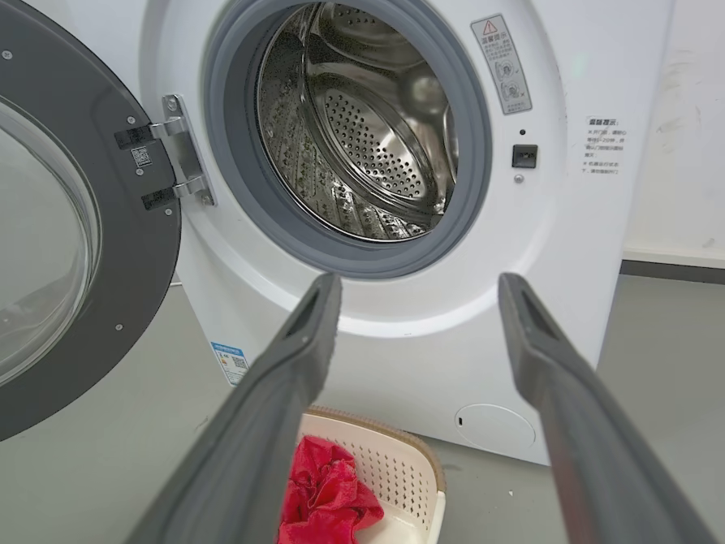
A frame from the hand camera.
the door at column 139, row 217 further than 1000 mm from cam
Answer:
no
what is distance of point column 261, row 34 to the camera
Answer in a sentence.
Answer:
In camera coordinates, point column 261, row 34 has a depth of 444 mm.
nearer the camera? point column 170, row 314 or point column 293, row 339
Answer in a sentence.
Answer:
Looking at point column 170, row 314 and point column 293, row 339, the camera sits closer to point column 293, row 339.
